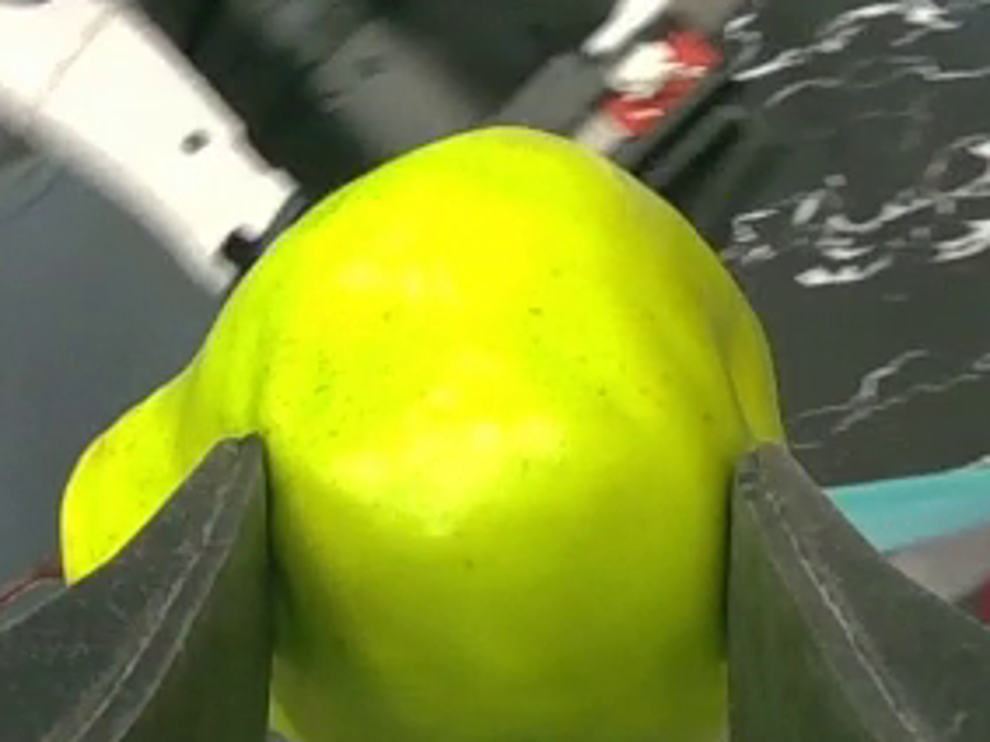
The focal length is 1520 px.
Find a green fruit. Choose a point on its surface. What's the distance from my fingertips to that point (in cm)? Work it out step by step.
Where the fingertips would meet: pixel (511, 466), depth ≈ 14.9 cm
Green fruit: pixel (491, 369), depth ≈ 13.6 cm
Ahead = object depth - fingertip depth = 13.6 - 14.9 = -1.3 cm
Right of the fingertips ≈ -0.2 cm
Down from the fingertips ≈ -1.0 cm
Straight-line distance = √(ahead² + right² + down²) = √((-1.3)² + (-0.2)² + (-1.0)²) = 1.7 cm
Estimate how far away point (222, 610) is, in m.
0.107
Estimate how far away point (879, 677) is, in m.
0.088
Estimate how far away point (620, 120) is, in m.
0.259
